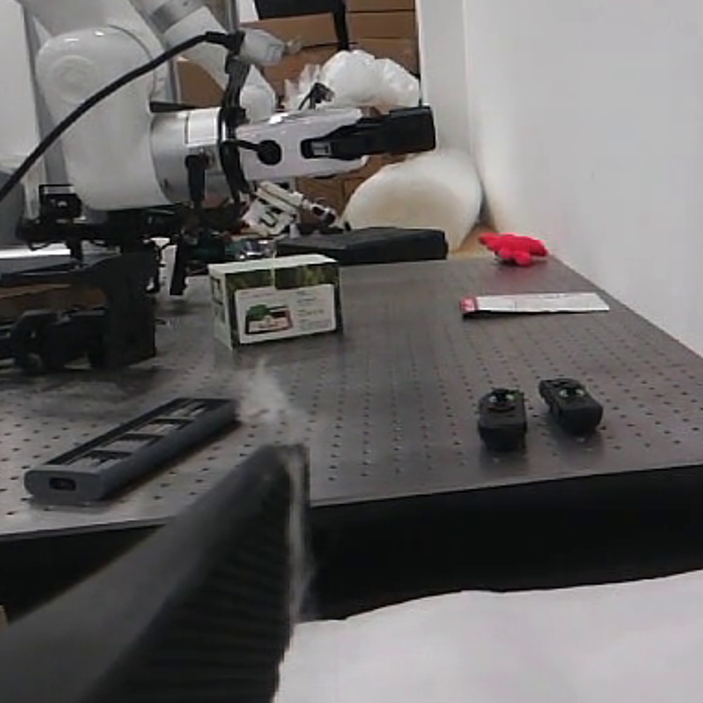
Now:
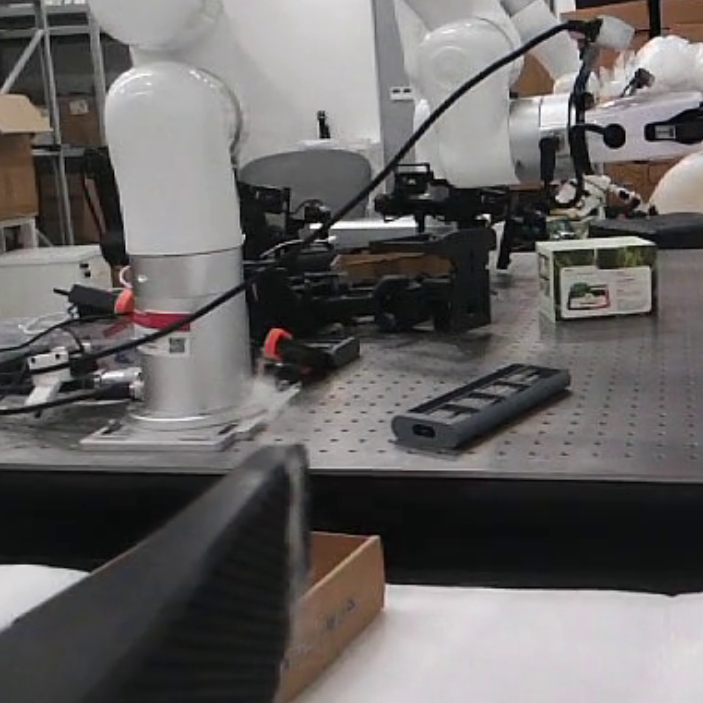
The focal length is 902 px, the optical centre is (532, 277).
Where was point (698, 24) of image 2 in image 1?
[386, 40]
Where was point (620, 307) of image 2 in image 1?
[303, 327]
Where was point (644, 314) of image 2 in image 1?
[329, 333]
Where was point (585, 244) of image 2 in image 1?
[262, 264]
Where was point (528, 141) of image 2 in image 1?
[173, 158]
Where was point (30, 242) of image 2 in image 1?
out of view
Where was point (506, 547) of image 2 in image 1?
hidden
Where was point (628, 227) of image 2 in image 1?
[318, 244]
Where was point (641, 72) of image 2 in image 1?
[317, 87]
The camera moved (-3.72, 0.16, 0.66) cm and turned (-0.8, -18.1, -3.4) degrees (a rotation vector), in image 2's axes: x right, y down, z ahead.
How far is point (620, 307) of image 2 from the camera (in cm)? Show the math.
In image 1: (303, 327)
Lens distortion: small
Without the rotation = (303, 327) rotated by (0.8, 18.1, 3.4) degrees = (591, 308)
Disparity in x = 591 - 620 = -29 px
Pixels from centre = 591 - 532 = 59 px
Depth = (focal length × move right - pixels from centre × move ahead) / disparity = (902 × (-3.72) - 59 × 0.66) / (-29) = (-3355.44 - 38.94) / (-29) = -3394.38 / (-29) = 117.0 cm
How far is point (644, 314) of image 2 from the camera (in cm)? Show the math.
In image 1: (329, 333)
Lens distortion: small
Without the rotation = (329, 333) rotated by (0.8, 18.1, 3.4) degrees = (615, 316)
Disparity in x = 615 - 644 = -29 px
Pixels from centre = 615 - 532 = 83 px
Depth = (focal length × move right - pixels from centre × move ahead) / disparity = (902 × (-3.72) - 83 × 0.66) / (-29) = (-3355.44 - 54.78) / (-29) = -3410.22 / (-29) = 117.6 cm
